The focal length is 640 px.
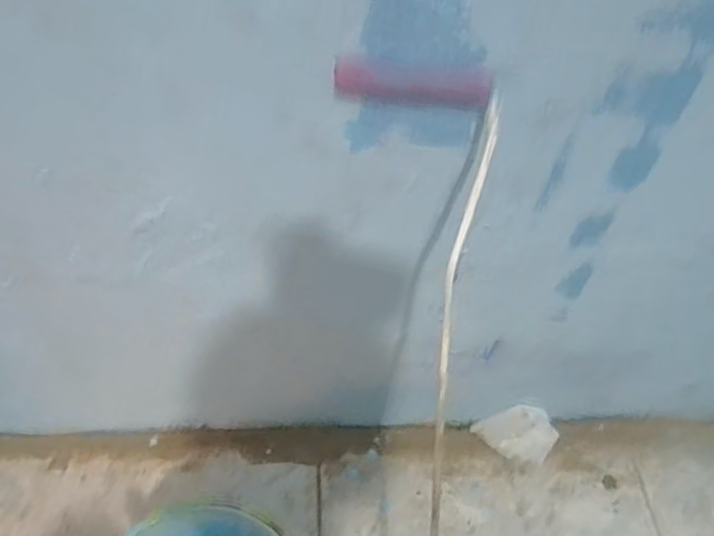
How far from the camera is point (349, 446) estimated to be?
79.8 centimetres

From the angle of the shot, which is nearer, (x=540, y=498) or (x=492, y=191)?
(x=492, y=191)

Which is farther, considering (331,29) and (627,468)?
(627,468)

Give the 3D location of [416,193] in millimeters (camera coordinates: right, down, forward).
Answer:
(47, -60, 516)

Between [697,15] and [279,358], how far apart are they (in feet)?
1.602

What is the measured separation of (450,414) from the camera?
2.584 feet

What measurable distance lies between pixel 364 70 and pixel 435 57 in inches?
1.89

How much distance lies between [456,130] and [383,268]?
15.8cm

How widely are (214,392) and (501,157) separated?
42.6 cm

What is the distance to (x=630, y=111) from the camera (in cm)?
47.2

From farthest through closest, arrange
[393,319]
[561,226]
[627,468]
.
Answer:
[627,468], [393,319], [561,226]

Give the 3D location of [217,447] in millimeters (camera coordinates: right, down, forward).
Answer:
(-169, 218, 780)

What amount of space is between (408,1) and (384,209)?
0.176 m

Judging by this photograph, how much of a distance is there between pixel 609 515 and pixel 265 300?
0.491m

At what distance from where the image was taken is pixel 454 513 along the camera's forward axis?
0.753 meters

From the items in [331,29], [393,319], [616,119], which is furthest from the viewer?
[393,319]

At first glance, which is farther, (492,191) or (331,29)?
(492,191)

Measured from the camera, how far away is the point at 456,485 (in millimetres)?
774

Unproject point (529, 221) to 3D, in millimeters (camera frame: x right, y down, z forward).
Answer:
(146, -39, 547)

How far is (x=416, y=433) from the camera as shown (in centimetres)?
81.4

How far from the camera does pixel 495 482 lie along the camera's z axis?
0.782 meters

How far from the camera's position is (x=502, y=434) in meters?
0.806

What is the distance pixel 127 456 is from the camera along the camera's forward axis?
30.18 inches
